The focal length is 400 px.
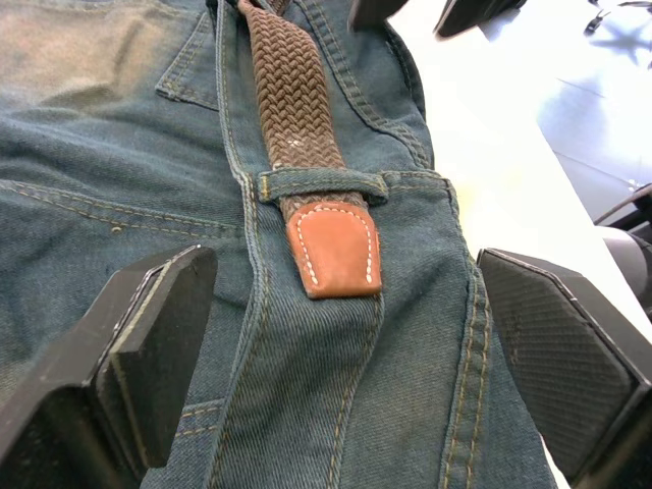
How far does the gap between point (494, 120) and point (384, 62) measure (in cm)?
10.4

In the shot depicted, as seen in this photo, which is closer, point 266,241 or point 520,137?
point 266,241

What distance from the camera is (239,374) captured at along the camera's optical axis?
11.6cm

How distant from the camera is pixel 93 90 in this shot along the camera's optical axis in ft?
0.648

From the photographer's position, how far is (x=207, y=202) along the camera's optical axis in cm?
16.7

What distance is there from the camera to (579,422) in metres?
0.064

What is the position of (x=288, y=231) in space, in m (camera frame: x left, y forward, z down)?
(0.013, 0.141, -0.004)

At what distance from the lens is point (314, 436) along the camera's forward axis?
121 millimetres

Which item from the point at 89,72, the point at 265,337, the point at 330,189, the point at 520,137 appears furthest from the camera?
the point at 520,137

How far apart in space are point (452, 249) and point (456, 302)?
0.077 ft

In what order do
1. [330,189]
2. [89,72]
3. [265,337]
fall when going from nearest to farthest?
[265,337], [330,189], [89,72]

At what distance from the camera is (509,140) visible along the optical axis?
0.276 m

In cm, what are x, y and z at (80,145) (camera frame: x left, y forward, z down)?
(10.3, 16.9, -4.2)

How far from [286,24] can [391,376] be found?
0.174 meters

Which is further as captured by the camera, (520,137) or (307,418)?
(520,137)

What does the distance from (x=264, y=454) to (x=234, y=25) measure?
0.196 meters

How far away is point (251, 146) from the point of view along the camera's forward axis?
0.173m

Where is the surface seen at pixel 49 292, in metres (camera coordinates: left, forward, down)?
(0.095, 0.137, 0.017)

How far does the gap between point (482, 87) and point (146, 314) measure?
0.324 metres

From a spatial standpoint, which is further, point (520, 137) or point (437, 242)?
point (520, 137)

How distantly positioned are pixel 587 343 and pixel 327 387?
8.1 centimetres

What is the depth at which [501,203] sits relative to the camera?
230 millimetres

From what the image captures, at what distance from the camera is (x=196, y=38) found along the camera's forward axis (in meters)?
0.235
